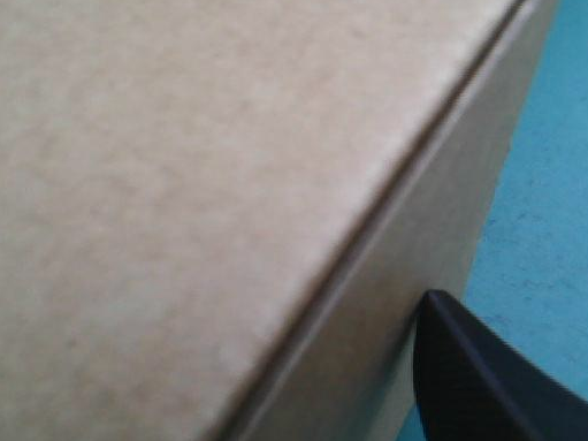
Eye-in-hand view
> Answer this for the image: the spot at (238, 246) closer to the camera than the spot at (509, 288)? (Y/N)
Y
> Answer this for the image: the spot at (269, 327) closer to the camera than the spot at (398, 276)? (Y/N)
Y
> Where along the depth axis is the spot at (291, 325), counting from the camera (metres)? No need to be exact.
0.06 metres
